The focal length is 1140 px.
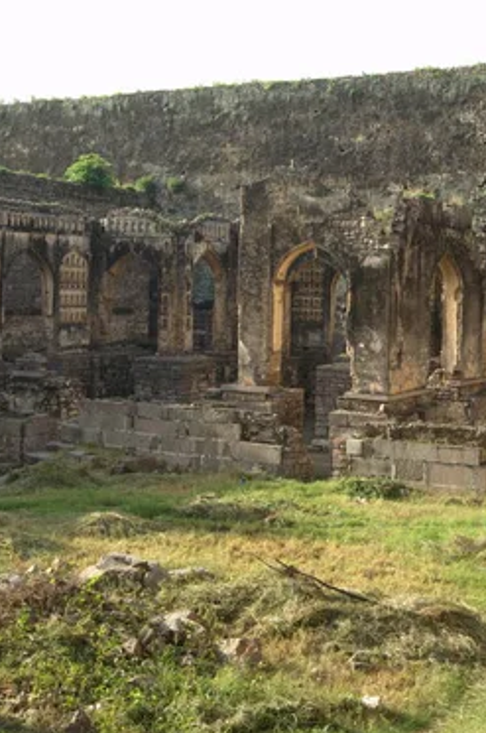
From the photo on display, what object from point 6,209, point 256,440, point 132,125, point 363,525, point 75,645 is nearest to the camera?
point 75,645

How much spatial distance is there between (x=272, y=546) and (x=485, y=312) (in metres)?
8.76

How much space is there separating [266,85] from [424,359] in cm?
1551

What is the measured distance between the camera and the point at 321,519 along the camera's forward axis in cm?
1130

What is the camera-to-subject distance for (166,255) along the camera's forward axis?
20591 millimetres

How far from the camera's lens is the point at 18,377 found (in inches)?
698

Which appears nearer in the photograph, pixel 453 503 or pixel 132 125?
pixel 453 503

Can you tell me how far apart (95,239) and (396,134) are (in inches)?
367

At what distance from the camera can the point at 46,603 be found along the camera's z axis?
738 cm

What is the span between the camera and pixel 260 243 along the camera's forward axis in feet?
52.8

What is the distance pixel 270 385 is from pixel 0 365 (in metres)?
4.74

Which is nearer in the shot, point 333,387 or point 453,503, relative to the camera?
point 453,503

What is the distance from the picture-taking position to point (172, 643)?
22.8 feet

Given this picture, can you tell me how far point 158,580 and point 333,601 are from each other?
1.24 meters

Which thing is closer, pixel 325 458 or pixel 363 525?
pixel 363 525

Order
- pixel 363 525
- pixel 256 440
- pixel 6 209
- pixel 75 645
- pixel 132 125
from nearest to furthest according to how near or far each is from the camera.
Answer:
pixel 75 645 → pixel 363 525 → pixel 256 440 → pixel 6 209 → pixel 132 125

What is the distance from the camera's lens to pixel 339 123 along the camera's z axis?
28018 millimetres

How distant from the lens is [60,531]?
10283 millimetres

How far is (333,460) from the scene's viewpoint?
45.4 feet

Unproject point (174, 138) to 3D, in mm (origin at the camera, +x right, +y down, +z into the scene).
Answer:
(-1869, -6160, 30646)

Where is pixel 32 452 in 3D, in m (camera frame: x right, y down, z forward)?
(-2.93, 1.19, 16.07)

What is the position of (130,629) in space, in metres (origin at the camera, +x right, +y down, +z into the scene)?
(-0.69, 1.61, 7.11)

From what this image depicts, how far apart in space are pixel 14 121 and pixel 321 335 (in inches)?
628
